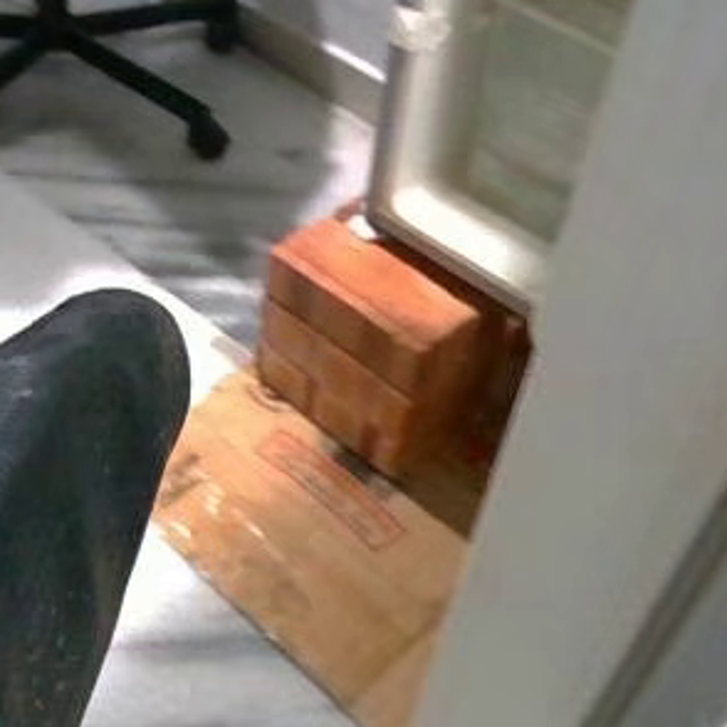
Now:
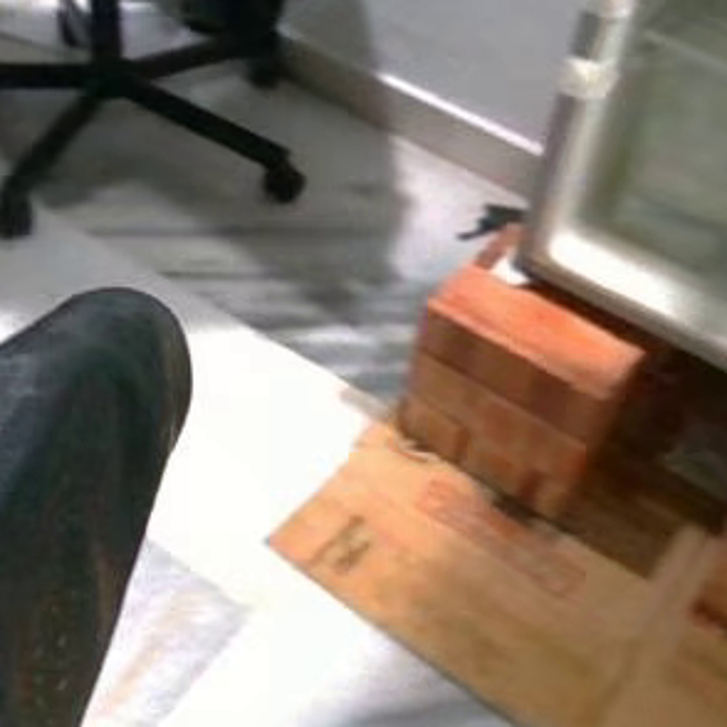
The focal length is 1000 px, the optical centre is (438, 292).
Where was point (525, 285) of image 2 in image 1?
[375, 240]
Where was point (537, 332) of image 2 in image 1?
[373, 285]
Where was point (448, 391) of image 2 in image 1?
[295, 341]
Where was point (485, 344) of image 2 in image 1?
[320, 293]
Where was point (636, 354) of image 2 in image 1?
[469, 314]
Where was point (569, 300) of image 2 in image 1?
[416, 257]
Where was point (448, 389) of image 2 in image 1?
[295, 338]
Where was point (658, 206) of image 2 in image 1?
[508, 168]
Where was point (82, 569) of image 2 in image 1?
on the gripper
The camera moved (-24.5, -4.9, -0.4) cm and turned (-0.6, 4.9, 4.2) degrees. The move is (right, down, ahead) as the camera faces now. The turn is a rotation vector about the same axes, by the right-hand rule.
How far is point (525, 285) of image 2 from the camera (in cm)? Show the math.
In image 1: (375, 240)
Lens distortion: small
Without the rotation = (375, 240) rotated by (0.6, -4.9, -4.2) degrees = (284, 237)
Parallax in x = 284 − 525 = -241 px
Pixels from centre = 284 − 438 = -154 px
Depth = (focal length × move right − pixels from centre × move ahead) ÷ parallax = (1000 × (-24.5) − (-154) × (-0.4)) ÷ (-241) = (-24500 − 61.6) ÷ (-241) = -24561.6 ÷ (-241) = 101.9 cm
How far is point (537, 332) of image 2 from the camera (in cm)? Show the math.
In image 1: (373, 285)
Lens distortion: small
Without the rotation = (373, 285) rotated by (0.6, -4.9, -4.2) degrees = (286, 282)
Parallax in x = 286 − 537 = -251 px
Pixels from centre = 286 − 438 = -152 px
Depth = (focal length × move right − pixels from centre × move ahead) ÷ parallax = (1000 × (-24.5) − (-152) × (-0.4)) ÷ (-251) = (-24500 − 60.8) ÷ (-251) = -24560.8 ÷ (-251) = 97.9 cm
